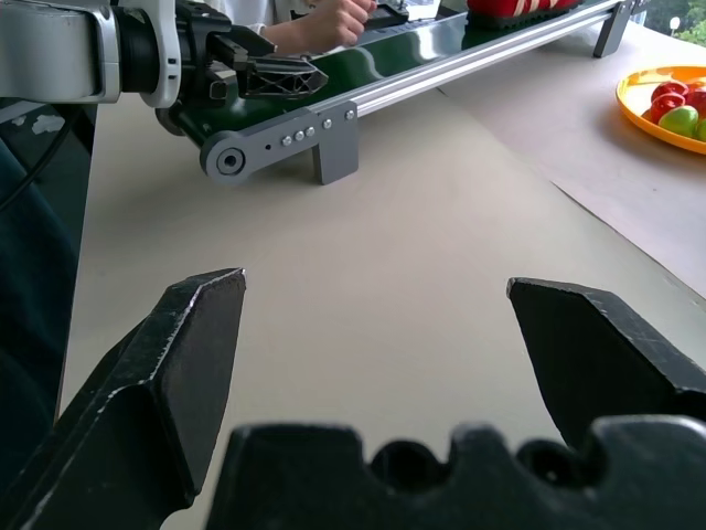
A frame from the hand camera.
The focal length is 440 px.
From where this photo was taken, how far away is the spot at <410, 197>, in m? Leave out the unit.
0.383
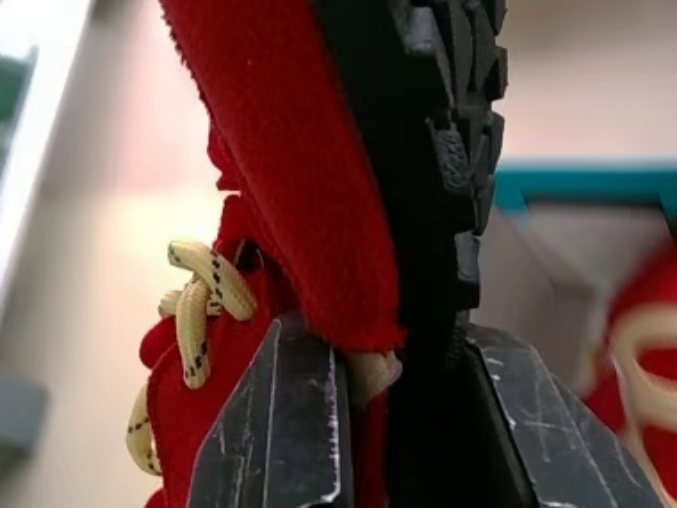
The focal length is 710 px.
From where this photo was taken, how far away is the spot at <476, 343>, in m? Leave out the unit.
0.080
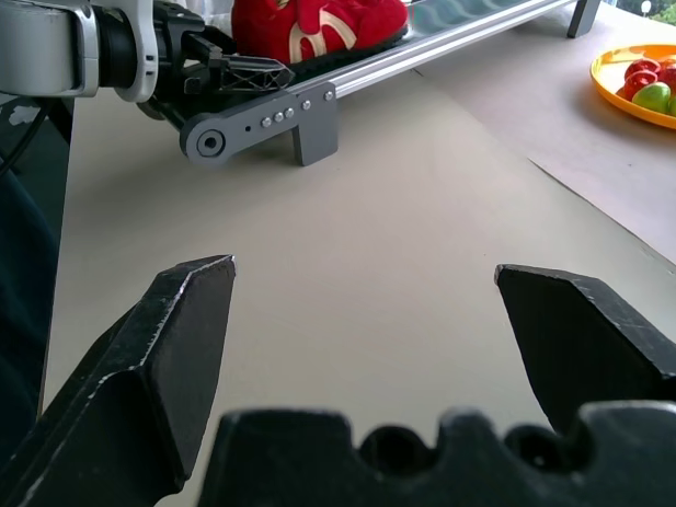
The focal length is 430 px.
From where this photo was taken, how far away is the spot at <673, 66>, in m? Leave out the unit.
0.441
